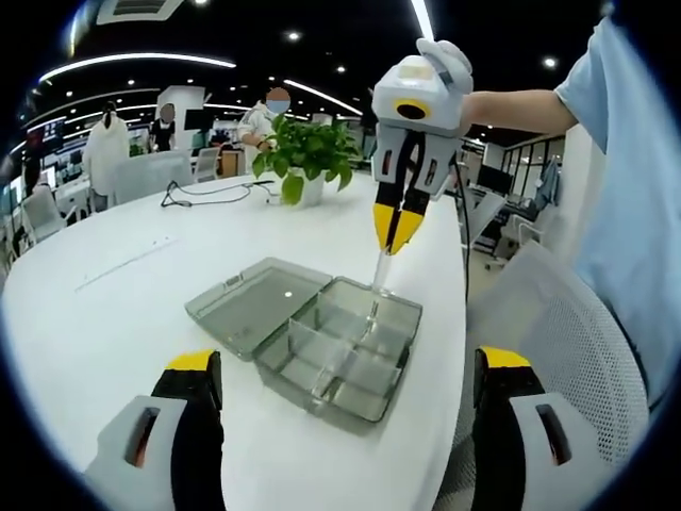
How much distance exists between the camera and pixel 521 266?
0.263 meters

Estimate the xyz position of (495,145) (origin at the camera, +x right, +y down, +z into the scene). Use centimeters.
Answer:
(406.3, -295.1, 457.5)

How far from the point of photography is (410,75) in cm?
12.2

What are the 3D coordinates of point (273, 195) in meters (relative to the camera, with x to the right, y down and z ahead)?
(-0.272, -0.222, 0.802)

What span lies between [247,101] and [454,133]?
6.363 meters

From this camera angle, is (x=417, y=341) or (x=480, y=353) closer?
(x=480, y=353)

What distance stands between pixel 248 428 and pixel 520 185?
6.166 m

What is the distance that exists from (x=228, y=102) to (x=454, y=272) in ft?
21.292

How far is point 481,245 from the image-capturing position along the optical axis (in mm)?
2620

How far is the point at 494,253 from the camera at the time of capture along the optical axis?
8.053 ft

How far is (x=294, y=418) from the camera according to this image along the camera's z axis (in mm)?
155

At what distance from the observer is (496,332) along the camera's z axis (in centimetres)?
24.2

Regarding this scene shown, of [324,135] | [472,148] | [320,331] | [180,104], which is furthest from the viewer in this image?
[472,148]

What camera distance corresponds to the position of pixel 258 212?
2.031ft

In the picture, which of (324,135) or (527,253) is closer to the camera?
(527,253)

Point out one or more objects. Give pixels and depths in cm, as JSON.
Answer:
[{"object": "box", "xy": [320, 399], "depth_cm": 13.9}]

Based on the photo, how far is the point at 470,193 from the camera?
2.901 meters

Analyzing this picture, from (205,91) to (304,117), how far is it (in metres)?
2.861
